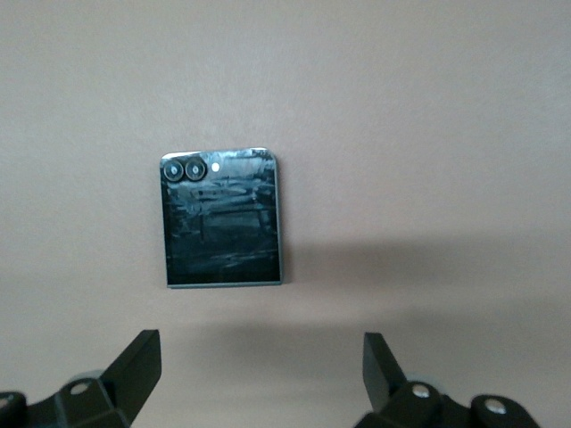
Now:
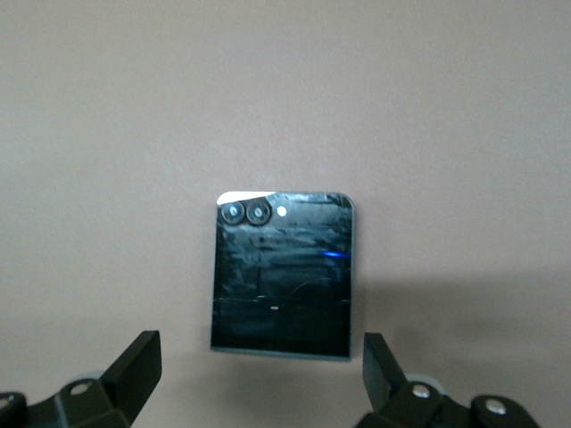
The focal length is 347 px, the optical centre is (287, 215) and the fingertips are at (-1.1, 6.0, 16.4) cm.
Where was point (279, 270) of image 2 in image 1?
[218, 217]
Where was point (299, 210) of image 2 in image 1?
[230, 165]
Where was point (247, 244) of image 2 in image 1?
[189, 197]
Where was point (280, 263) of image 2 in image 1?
[218, 211]
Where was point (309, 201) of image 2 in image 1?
[237, 156]
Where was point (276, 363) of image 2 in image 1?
[226, 297]
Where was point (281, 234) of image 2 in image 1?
[217, 187]
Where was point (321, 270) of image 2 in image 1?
[252, 213]
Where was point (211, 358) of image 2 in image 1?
[169, 296]
